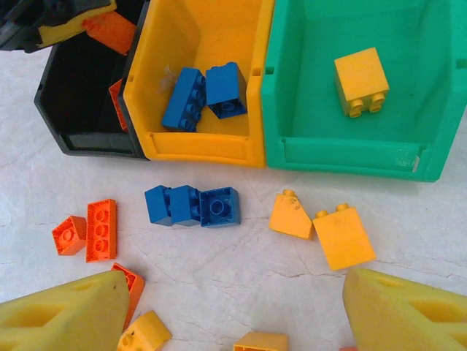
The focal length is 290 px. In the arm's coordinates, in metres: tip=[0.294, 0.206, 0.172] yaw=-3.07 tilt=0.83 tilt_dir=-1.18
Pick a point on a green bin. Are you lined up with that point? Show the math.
Green bin: at (343, 153)
Where the gripper would land if it went straight down: (298, 276)
Offset right in the picture ≈ 0.045 m
Offset up in the picture ≈ 0.084 m
Picture right, in the arm's axes = (cos(yaw), sin(yaw)) = (cos(-3.07), sin(-3.07)) = (-0.997, -0.072)
Picture up, in the arm's axes = (-sin(yaw), cos(yaw)) = (0.072, -0.997)
Move = offset right · picture right + offset up · picture up = 0.045 · (-0.997, -0.072) + 0.084 · (0.072, -0.997) = (-0.039, -0.087) m
Target = tip + move = (0.294, 0.206) + (-0.039, -0.087) = (0.255, 0.119) m
Length of the move = √((-0.039)² + (-0.087)²) = 0.095 m
Lined up (within 0.02 m)? 0.095 ≥ 0.02, so no
